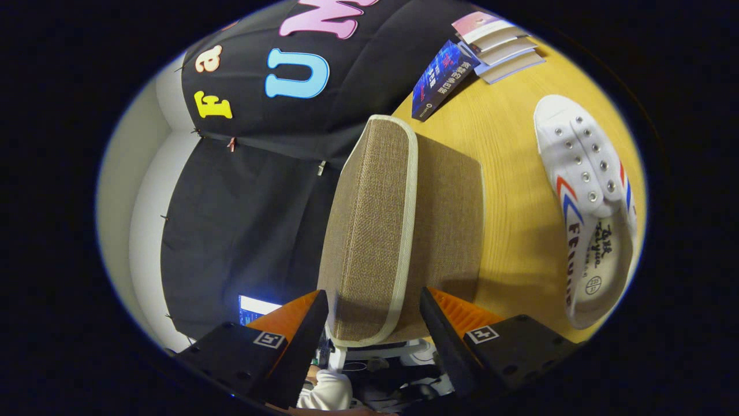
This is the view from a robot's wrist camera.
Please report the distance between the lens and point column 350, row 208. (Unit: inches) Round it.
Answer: 6
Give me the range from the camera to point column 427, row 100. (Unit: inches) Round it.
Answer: 14
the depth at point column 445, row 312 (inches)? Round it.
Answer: 4
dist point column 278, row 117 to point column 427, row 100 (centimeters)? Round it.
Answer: 85
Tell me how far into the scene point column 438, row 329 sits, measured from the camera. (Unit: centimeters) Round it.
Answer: 9
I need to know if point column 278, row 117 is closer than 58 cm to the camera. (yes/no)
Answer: no
